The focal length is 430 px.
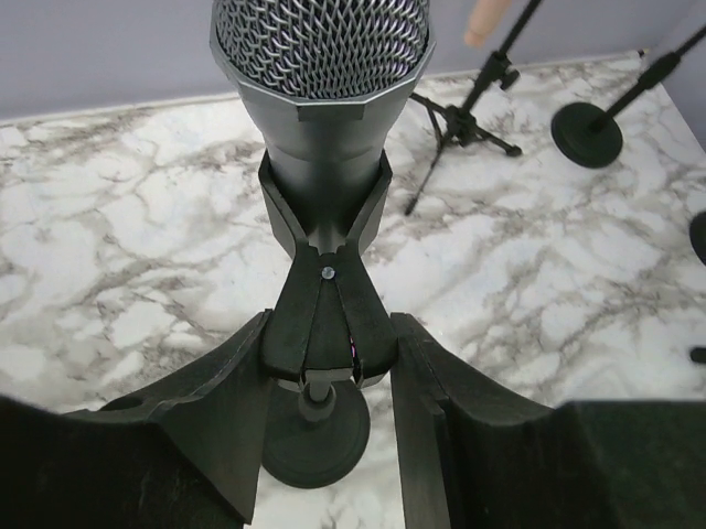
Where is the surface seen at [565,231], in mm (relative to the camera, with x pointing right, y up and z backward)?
(274, 50, -563)

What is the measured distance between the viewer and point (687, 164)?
0.658 m

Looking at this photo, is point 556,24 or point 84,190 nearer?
point 84,190

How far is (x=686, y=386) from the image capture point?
521mm

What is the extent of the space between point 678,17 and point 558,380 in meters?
0.644

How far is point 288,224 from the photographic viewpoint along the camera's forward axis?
16.9 cm

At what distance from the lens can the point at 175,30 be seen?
0.437m

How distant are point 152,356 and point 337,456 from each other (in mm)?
197

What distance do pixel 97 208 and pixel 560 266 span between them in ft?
1.770

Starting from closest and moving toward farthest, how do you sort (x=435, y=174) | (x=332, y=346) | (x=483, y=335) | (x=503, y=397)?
1. (x=503, y=397)
2. (x=332, y=346)
3. (x=483, y=335)
4. (x=435, y=174)

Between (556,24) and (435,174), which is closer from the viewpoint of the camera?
(435,174)

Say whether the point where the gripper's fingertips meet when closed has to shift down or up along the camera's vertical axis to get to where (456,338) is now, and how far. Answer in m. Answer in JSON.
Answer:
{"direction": "down", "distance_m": 0.058}

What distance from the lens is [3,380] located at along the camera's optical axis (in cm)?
37.6

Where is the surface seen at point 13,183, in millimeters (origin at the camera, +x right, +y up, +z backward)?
(-350, 88, -437)

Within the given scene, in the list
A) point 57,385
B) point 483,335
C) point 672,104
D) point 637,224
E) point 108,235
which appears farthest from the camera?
point 672,104

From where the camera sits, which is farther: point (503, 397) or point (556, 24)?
point (556, 24)

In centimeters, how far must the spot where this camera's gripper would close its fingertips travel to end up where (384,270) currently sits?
34.3

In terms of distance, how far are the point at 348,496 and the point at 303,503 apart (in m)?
0.041

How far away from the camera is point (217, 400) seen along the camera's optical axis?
2.99 inches

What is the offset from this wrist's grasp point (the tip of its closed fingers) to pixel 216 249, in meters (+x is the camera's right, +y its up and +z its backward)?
(-0.141, 0.040, -0.308)

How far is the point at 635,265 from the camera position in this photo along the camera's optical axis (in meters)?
0.569

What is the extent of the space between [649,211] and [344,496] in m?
0.559

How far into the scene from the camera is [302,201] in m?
0.178

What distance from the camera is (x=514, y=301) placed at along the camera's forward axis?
20.12 inches

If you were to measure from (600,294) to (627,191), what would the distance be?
0.179 meters

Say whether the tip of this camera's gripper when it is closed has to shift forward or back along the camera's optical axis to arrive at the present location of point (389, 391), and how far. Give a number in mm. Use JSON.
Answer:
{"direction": "back", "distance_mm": 68}

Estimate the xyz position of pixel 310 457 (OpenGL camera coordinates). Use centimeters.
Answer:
(-4.1, -16.9, -38.7)
